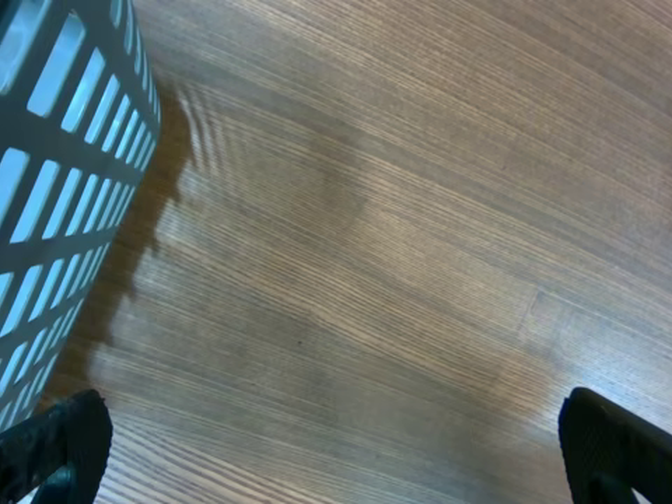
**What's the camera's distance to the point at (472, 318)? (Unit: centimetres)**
approximately 36.1 centimeters

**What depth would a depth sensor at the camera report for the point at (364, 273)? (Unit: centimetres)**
approximately 34.6 centimeters

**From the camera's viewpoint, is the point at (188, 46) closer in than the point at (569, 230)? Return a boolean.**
true

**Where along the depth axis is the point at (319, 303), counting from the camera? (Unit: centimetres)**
approximately 34.2 centimeters

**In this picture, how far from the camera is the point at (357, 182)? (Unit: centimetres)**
approximately 34.3 centimeters

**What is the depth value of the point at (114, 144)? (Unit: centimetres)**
approximately 19.3 centimeters

